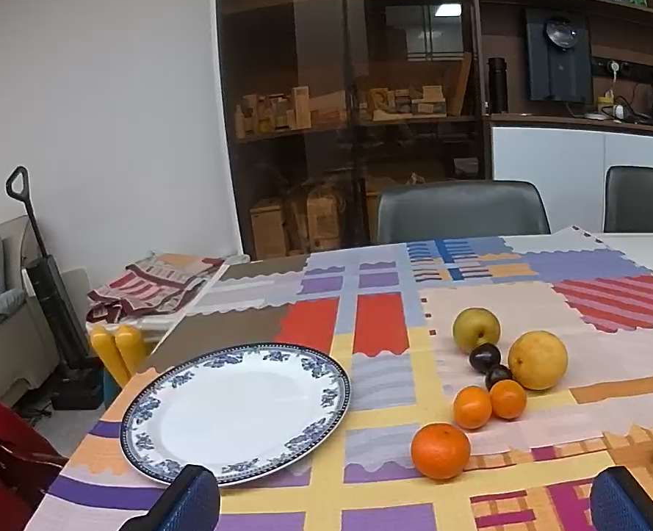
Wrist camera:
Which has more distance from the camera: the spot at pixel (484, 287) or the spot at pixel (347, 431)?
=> The spot at pixel (484, 287)
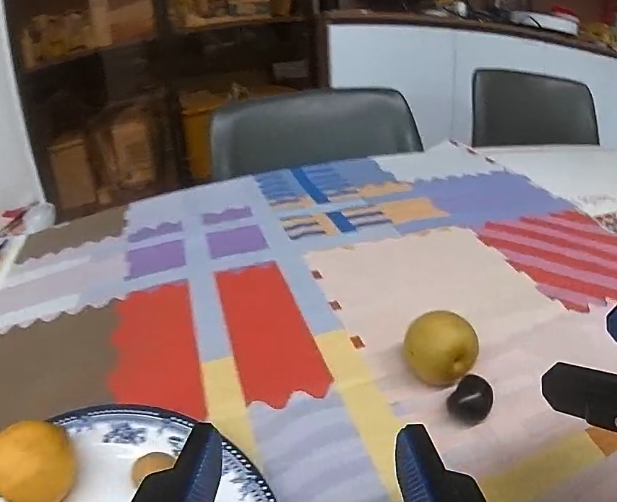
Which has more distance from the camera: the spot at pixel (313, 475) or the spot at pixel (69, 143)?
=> The spot at pixel (69, 143)
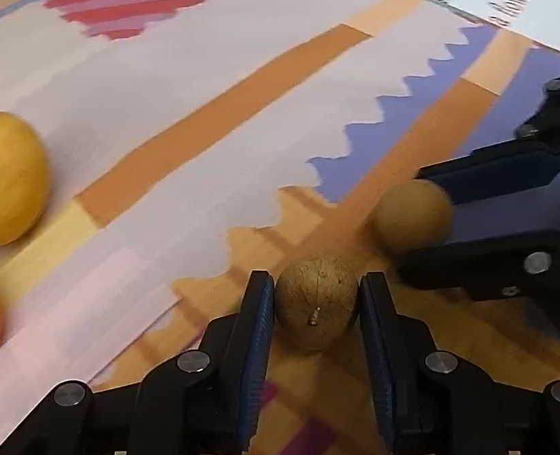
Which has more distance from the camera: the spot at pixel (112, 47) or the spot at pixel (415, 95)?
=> The spot at pixel (112, 47)
